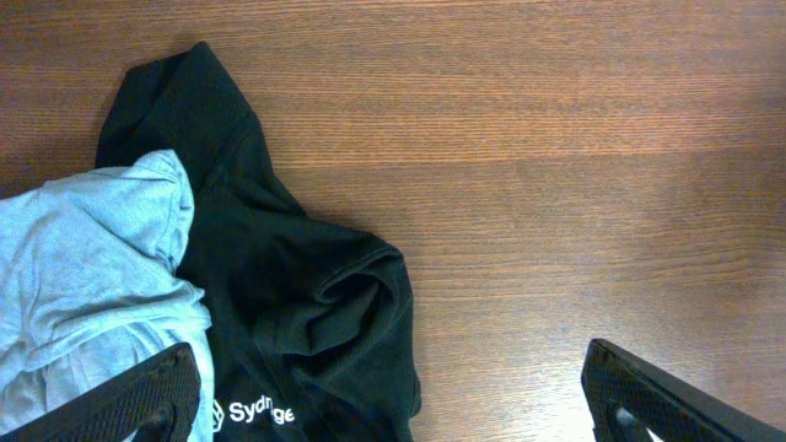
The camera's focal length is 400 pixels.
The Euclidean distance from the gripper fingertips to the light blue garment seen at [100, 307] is 8.8 in.
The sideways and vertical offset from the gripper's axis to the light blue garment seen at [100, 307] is 6.9 in to the left and 3.1 in down.
